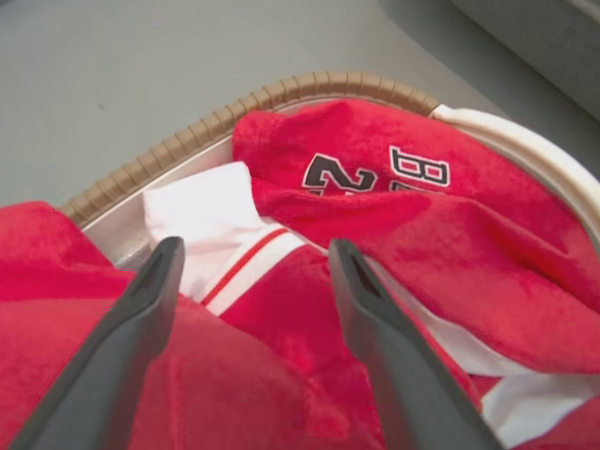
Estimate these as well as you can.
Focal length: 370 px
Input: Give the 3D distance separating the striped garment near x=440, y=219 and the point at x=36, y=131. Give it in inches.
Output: about 13.2in
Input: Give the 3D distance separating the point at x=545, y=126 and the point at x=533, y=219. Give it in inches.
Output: about 10.4in
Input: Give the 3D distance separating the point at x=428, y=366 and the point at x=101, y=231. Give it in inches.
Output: about 5.6in
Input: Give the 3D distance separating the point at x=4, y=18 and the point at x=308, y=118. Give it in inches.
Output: about 15.4in
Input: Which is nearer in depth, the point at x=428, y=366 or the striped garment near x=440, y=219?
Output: the point at x=428, y=366
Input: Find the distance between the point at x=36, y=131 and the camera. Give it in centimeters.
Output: about 29.9cm
